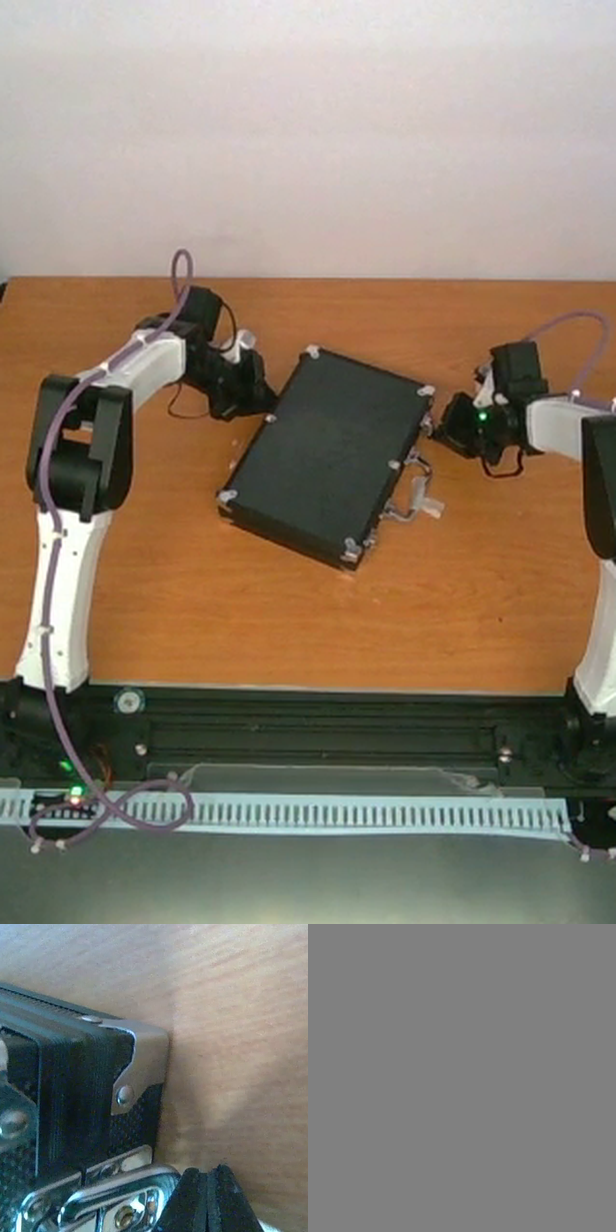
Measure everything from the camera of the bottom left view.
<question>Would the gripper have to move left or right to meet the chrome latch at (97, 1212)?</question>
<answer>left</answer>
